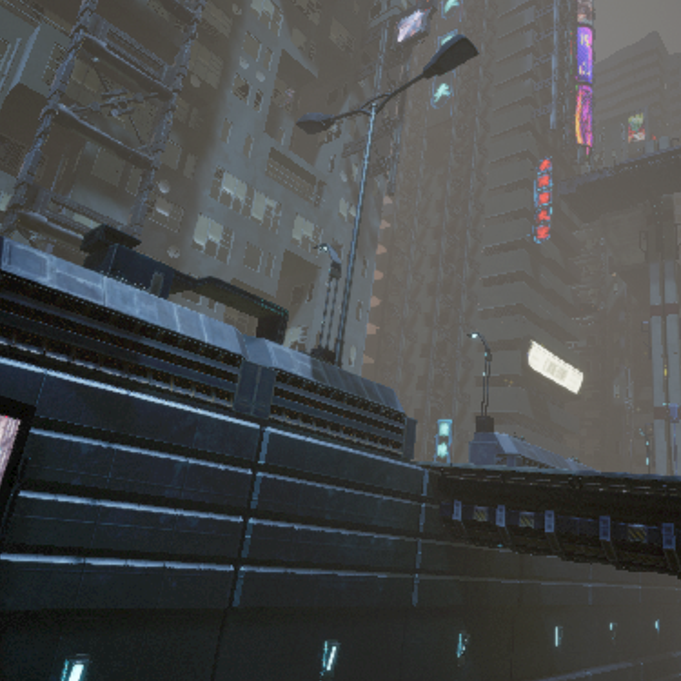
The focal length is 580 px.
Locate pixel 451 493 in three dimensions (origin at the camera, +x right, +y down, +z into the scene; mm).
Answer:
(3169, 4313, 16820)

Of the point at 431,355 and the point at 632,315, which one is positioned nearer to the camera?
the point at 431,355

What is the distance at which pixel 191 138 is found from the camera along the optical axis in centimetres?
2892

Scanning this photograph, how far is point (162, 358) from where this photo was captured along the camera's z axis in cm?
1169

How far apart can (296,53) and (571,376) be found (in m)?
35.6

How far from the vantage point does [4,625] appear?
904 cm

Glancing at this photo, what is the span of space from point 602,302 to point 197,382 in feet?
204

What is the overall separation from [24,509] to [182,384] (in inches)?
145

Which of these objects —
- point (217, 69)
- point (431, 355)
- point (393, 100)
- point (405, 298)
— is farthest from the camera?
point (405, 298)

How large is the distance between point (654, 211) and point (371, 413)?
46845 mm

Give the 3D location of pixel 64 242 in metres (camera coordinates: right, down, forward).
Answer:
(-10.44, -3.76, 21.88)

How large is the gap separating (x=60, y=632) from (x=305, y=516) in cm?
532

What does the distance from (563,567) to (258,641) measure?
14.5 metres

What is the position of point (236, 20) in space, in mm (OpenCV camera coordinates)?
(-5797, -17972, 31768)

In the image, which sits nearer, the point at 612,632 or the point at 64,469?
the point at 64,469

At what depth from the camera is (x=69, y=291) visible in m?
10.4

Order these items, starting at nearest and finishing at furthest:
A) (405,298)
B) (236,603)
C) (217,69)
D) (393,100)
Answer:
1. (236,603)
2. (217,69)
3. (393,100)
4. (405,298)

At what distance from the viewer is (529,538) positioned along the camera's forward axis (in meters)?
15.2

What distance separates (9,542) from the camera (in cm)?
898

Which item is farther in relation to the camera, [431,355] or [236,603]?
[431,355]

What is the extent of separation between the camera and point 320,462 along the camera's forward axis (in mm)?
13801

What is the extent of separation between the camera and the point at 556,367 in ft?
164

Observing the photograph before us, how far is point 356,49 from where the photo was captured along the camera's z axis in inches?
1549
